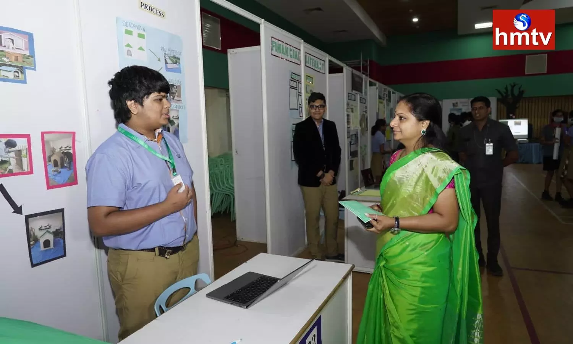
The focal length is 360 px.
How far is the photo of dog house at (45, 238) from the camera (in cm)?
140.4
